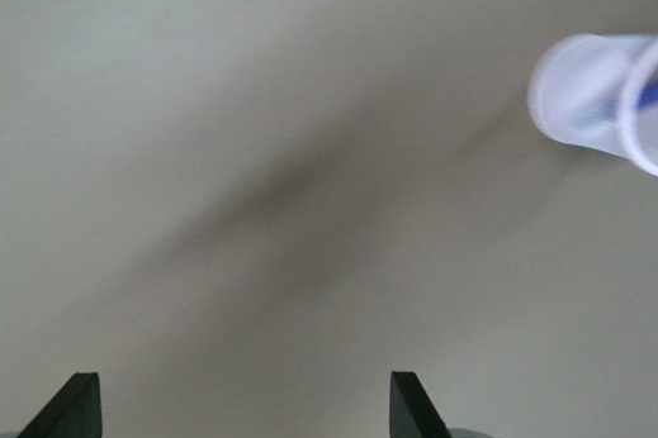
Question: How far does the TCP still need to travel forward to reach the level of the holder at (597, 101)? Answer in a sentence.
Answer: Projected onto the approach axis, the distance from the fingertips to the holder at (597, 101) comes to 0.164 m.

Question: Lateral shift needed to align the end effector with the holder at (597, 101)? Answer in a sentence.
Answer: The left-right offset of the holder at (597, 101) with respect to the end effector is 0.219 m right.

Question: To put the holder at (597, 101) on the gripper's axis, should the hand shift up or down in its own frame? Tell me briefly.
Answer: Move up.

